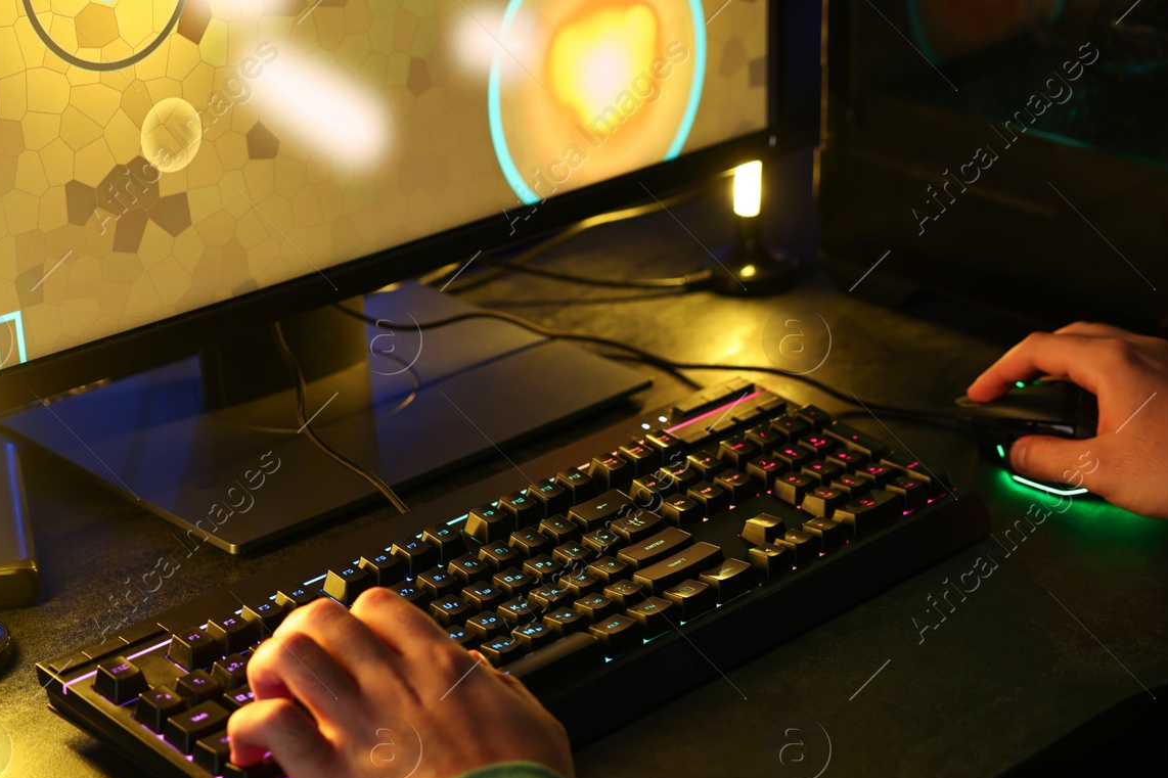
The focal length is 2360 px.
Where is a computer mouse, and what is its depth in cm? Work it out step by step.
Pixel: (1030, 416)
Edge pixels: (968, 424), (1096, 404)
Apparent span = √((1096 − 968)² + (424 − 404)²) = 130 px
Real span ≈ 6.3 cm
Depth = focal length × real span / apparent span = 2360 × 6.3 / 130 = 114.4 cm
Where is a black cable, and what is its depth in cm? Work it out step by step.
Pixel: (658, 362)
Edge pixels: (339, 303), (952, 416)
Apparent span = √((952 − 339)² + (416 − 303)²) = 623 px
Real span ≈ 32.3 cm
Depth = focal length × real span / apparent span = 2360 × 32.3 / 623 = 122.4 cm
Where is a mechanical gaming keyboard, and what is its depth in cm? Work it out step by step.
Pixel: (553, 586)
Edge pixels: (69, 717), (973, 494)
Apparent span = √((973 − 69)² + (717 − 494)²) = 931 px
Real span ≈ 39.8 cm
Depth = focal length × real span / apparent span = 2360 × 39.8 / 931 = 100.9 cm
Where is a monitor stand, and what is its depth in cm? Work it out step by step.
Pixel: (352, 401)
Edge pixels: (8, 430), (632, 367)
Apparent span = √((632 − 8)² + (430 − 367)²) = 627 px
Real span ≈ 31.4 cm
Depth = focal length × real span / apparent span = 2360 × 31.4 / 627 = 118.2 cm
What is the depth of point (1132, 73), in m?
1.232
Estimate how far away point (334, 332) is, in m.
1.221
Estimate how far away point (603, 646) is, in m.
0.965
